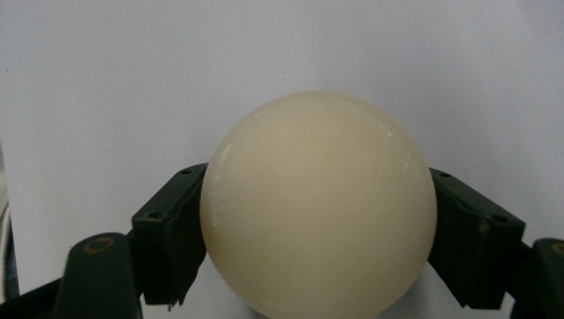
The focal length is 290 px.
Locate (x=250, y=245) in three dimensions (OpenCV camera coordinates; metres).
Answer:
(-0.007, 0.019, 0.064)

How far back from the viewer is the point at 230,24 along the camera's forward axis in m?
0.123

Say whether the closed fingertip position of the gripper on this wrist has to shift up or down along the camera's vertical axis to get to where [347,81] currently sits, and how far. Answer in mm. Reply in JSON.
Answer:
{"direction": "up", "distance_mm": 38}

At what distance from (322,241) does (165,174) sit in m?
0.077

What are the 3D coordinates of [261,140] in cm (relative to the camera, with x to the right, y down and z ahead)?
(-0.5, -0.5, 7.6)

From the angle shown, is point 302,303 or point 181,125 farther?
point 181,125

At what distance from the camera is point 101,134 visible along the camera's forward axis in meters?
0.120

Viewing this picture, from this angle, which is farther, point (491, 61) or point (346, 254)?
point (491, 61)

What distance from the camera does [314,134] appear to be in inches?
2.89

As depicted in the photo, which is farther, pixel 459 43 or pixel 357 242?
pixel 459 43

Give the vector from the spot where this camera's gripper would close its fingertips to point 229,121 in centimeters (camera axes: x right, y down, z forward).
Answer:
(-3.0, -2.2, 0.5)

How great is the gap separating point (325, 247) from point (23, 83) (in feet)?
0.481

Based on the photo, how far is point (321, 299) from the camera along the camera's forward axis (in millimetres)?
61

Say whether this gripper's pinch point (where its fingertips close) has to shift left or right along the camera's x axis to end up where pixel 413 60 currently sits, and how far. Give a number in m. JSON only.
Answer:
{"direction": "right", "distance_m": 0.044}

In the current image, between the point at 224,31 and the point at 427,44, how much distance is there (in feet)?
0.278

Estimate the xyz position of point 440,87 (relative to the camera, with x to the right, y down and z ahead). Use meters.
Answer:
(0.063, -0.029, 0.114)

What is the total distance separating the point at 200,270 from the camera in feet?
0.356

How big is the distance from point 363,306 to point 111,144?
0.111 m

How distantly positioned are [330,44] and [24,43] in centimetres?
13.5

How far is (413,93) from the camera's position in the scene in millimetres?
115

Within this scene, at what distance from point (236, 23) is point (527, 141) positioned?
12.5 cm

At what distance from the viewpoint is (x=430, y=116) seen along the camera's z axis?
113mm

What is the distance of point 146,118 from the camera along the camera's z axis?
11.9cm

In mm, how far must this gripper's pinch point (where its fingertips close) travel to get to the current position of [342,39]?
59

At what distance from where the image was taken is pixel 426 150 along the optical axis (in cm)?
11.1
